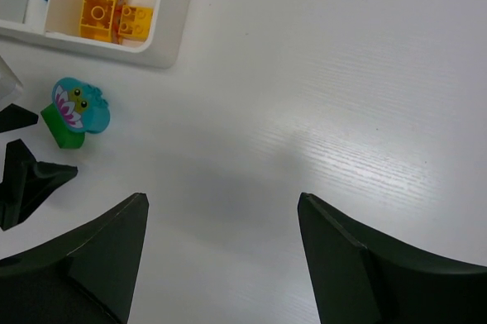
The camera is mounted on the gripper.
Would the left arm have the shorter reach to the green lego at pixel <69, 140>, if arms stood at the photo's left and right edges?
yes
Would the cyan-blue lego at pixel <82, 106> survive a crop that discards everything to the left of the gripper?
no
